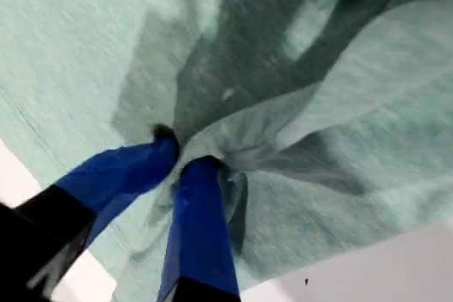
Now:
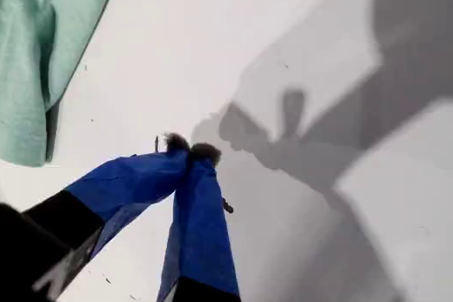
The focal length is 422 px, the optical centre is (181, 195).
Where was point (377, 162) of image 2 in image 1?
out of view
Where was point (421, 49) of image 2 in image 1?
out of view
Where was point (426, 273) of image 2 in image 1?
out of view
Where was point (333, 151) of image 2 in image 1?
out of view
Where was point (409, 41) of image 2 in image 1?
out of view
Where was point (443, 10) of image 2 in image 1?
out of view
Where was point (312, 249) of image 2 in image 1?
out of view
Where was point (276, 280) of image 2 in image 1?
out of view
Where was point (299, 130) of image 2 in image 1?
out of view
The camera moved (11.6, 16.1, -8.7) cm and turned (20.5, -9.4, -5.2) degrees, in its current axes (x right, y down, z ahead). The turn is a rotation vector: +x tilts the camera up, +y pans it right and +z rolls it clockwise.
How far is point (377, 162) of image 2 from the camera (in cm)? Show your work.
Match in image 1: out of view, so can't triangulate
Estimated depth ≈ 13.8 cm
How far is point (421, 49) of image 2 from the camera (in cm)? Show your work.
Match in image 1: out of view, so can't triangulate
Estimated depth ≈ 12.4 cm
